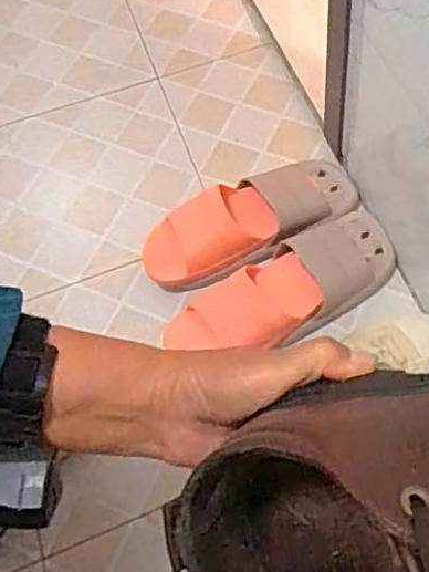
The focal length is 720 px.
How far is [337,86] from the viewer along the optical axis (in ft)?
2.809

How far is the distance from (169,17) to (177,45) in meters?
0.067

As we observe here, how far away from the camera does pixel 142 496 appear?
2.720 feet

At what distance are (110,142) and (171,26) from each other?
24.0cm

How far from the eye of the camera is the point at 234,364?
0.385 meters

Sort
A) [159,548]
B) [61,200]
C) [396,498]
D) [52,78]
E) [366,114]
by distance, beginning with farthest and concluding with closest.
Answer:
[52,78]
[61,200]
[366,114]
[159,548]
[396,498]

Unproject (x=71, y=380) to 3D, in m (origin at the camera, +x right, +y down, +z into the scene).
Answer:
(-0.073, 0.047, 0.396)

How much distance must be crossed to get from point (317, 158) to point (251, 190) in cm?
11.5

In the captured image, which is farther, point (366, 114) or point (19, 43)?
point (19, 43)

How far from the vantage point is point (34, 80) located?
1113mm

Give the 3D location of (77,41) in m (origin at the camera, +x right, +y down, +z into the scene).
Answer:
(-0.220, -0.392, 1.134)

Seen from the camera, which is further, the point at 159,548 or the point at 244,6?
the point at 244,6

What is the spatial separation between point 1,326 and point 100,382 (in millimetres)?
59

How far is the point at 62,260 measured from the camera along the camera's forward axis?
96.1cm

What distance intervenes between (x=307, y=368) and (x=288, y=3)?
3.048 feet

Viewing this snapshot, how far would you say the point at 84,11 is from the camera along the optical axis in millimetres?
1153

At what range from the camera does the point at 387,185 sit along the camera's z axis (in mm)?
924

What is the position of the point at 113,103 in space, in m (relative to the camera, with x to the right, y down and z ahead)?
(-0.153, -0.276, 1.077)

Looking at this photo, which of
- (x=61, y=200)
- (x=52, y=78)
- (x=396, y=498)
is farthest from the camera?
(x=52, y=78)

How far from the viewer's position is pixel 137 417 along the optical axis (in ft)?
1.312

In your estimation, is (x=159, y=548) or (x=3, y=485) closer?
(x=3, y=485)

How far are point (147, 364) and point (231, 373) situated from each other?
4.8 centimetres

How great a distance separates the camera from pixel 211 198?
2.965 ft
